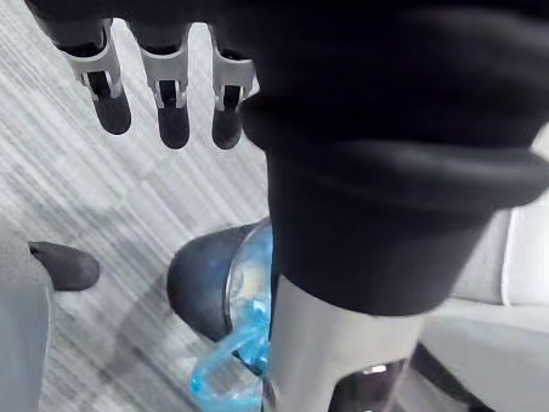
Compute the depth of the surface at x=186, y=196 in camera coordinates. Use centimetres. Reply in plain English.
The depth of the surface at x=186, y=196 is 62.2 cm.
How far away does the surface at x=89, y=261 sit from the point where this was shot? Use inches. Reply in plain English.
The surface at x=89, y=261 appears at a camera distance of 20.5 in.
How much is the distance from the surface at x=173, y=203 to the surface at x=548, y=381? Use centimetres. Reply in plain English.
The distance from the surface at x=173, y=203 to the surface at x=548, y=381 is 66.0 cm.
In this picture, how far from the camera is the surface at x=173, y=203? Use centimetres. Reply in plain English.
The z-distance from the camera to the surface at x=173, y=203 is 61.0 cm.
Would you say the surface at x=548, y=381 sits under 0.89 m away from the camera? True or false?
True.
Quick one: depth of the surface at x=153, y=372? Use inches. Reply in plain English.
The camera is separated from the surface at x=153, y=372 by 22.9 in.
